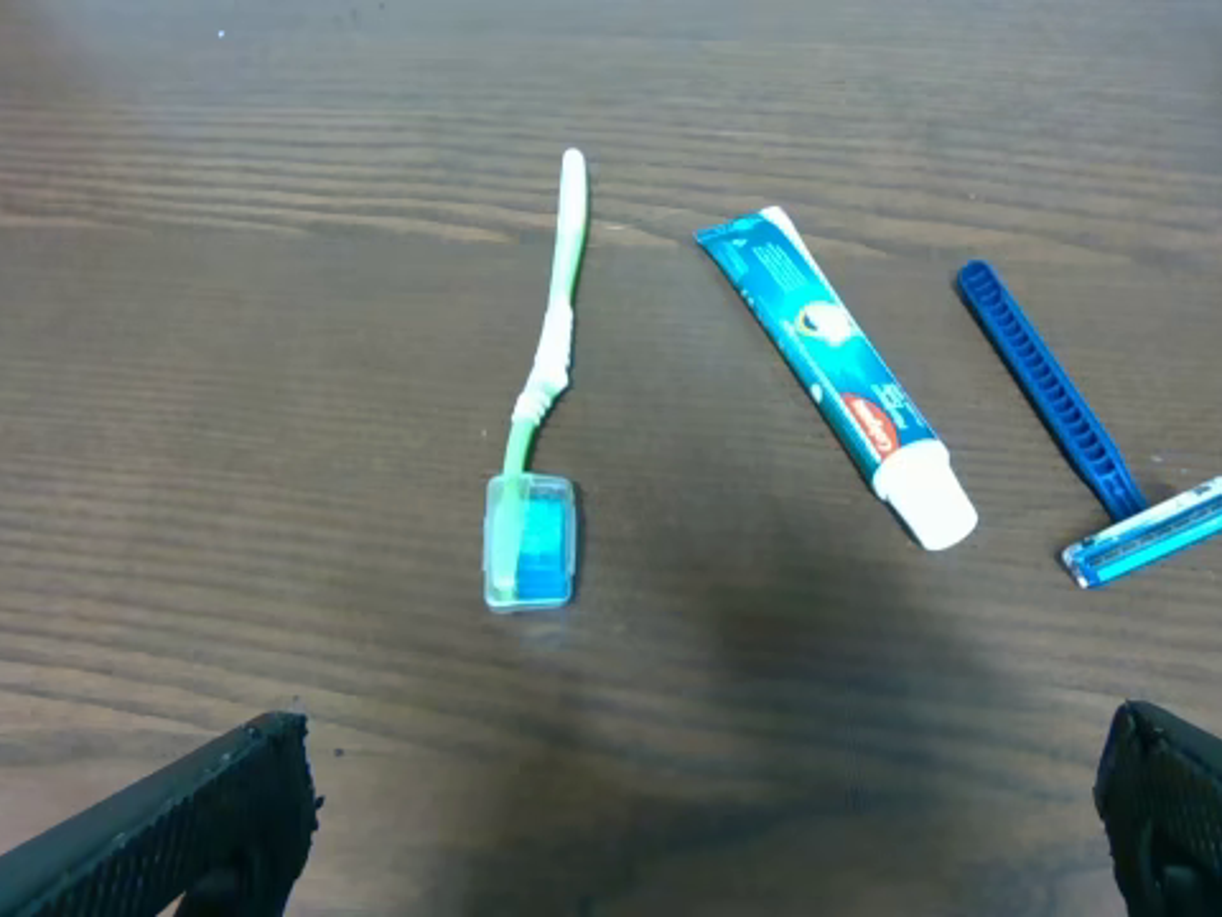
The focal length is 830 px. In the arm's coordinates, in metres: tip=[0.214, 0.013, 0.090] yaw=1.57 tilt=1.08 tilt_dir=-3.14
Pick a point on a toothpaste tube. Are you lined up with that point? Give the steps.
Toothpaste tube: at (759, 250)
Going straight down, the gripper lands at: (684, 892)
Gap right in the image ~ 0.024 m
Gap up in the image ~ 0.184 m
Image right, in the arm's axes = (cos(yaw), sin(yaw)) = (cos(1.57), sin(1.57)) = (0.001, 1.000)
Image up, in the arm's axes = (-sin(yaw), cos(yaw)) = (-1.000, 0.001)
Move = gap right * image right + gap up * image up = 0.024 * (0.001, 1.000) + 0.184 * (-1.000, 0.001) = (-0.184, 0.024) m
Target = tip + move = (0.214, 0.013) + (-0.184, 0.024) = (0.030, 0.037) m
Distance to move = sqrt((-0.184)**2 + 0.024**2) = 0.186 m
Lined up (within 0.02 m)? 0.186 >= 0.02, so no
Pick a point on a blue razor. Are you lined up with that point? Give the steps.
Blue razor: at (1159, 531)
Going straight down, the gripper lands at: (684, 892)
Gap right in the image ~ 0.124 m
Gap up in the image ~ 0.082 m
Image right, in the arm's axes = (cos(yaw), sin(yaw)) = (cos(1.57), sin(1.57)) = (0.001, 1.000)
Image up, in the arm's axes = (-sin(yaw), cos(yaw)) = (-1.000, 0.001)
Move = gap right * image right + gap up * image up = 0.124 * (0.001, 1.000) + 0.082 * (-1.000, 0.001) = (-0.082, 0.124) m
Target = tip + move = (0.214, 0.013) + (-0.082, 0.124) = (0.132, 0.137) m
Distance to move = sqrt((-0.082)**2 + 0.124**2) = 0.149 m
Lined up (within 0.02 m)? 0.149 >= 0.02, so no
